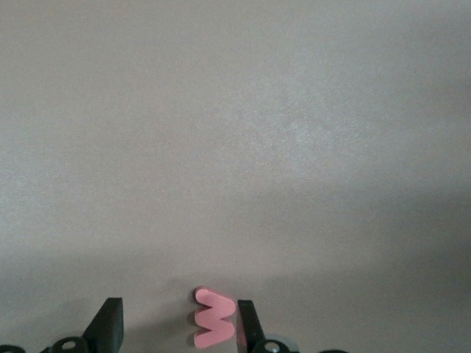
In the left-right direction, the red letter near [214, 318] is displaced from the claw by 0.02 meters right.
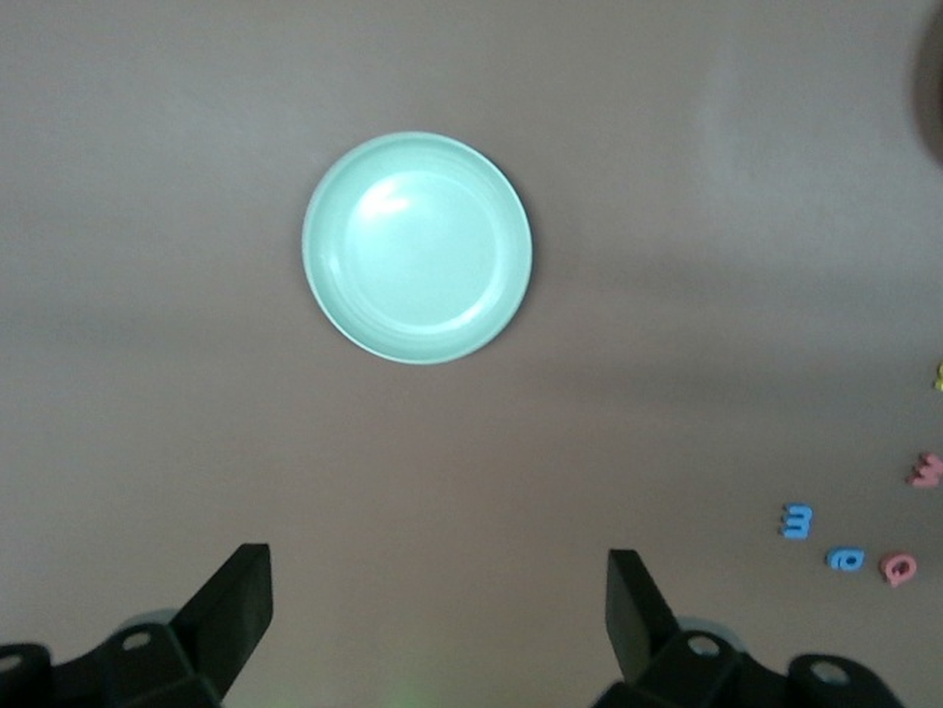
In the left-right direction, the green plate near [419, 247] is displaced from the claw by 0.04 meters left.
